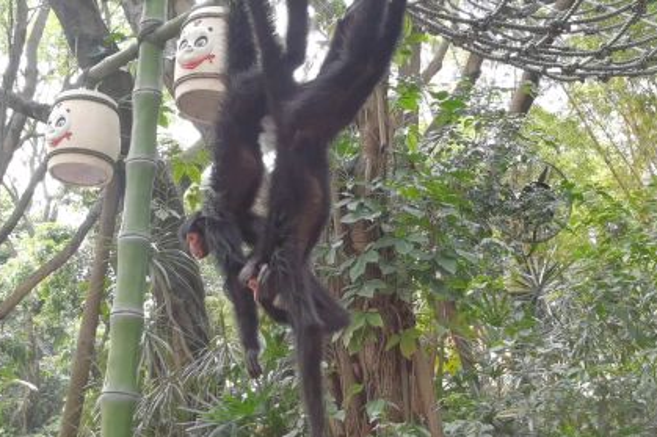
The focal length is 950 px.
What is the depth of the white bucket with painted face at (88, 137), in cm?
362.9
